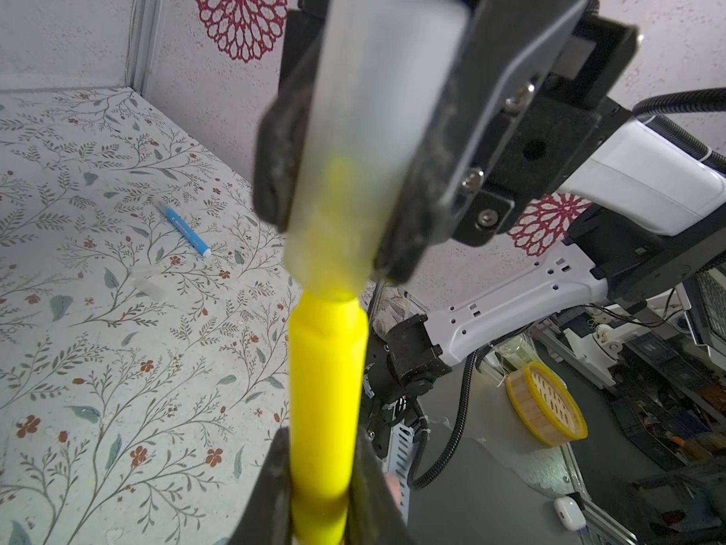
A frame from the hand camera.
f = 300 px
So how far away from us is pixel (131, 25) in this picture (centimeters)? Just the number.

57.9

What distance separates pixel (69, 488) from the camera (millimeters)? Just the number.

229

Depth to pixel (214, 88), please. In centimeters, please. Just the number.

66.2

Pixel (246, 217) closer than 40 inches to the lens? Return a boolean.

True

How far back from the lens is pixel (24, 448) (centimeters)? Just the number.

22.4

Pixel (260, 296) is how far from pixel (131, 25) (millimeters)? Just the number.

616

